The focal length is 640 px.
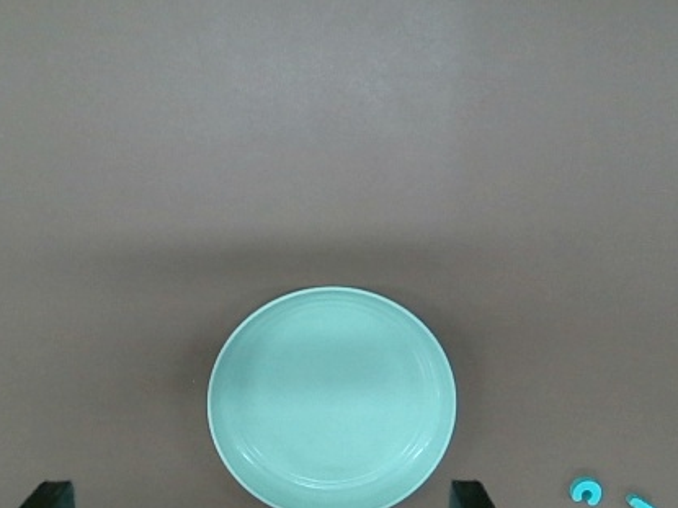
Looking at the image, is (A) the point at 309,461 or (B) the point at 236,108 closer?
(B) the point at 236,108

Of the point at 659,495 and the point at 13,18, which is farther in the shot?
the point at 659,495

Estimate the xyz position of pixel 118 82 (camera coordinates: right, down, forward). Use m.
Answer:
(-0.170, -0.132, 0.479)

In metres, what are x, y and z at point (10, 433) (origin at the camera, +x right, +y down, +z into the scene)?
(-0.280, 0.153, 0.521)

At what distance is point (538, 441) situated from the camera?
0.55 meters

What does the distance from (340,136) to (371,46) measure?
0.07 m

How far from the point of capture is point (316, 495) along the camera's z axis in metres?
0.53

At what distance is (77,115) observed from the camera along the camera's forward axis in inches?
18.93

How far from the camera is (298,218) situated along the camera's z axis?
50.4 cm

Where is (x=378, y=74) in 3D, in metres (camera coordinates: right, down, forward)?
(0.030, -0.138, 0.489)

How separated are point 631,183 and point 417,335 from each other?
0.21 m

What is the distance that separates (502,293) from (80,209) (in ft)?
1.14

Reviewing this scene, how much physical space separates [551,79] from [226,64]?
250mm

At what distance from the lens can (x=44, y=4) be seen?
0.47 meters

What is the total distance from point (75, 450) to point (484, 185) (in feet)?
1.33

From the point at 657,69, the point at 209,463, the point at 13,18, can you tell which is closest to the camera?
the point at 13,18

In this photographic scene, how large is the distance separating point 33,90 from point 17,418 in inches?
10.73

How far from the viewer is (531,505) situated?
0.56 metres

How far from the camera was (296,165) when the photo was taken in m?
0.50

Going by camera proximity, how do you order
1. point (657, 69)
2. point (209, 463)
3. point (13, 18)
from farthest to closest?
1. point (209, 463)
2. point (657, 69)
3. point (13, 18)

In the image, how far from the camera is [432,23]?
48.4 centimetres

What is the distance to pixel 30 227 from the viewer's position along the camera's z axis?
494mm

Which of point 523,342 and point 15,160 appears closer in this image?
point 15,160
